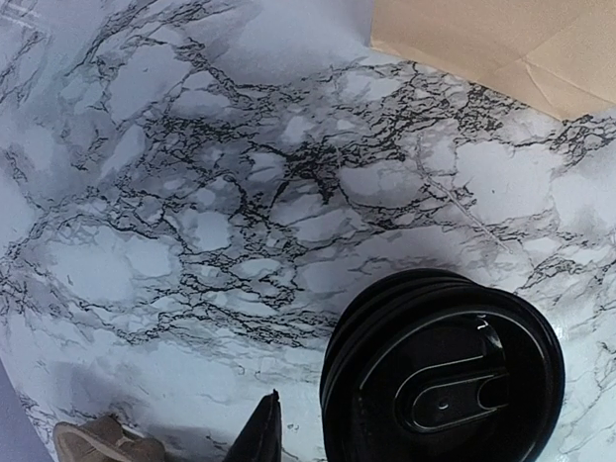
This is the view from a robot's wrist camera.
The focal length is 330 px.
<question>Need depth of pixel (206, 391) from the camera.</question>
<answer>about 188 millimetres</answer>
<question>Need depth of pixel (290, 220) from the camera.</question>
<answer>about 165 millimetres</answer>
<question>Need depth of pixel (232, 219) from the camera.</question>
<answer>about 169 millimetres</answer>
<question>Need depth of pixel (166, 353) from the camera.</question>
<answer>about 188 millimetres</answer>
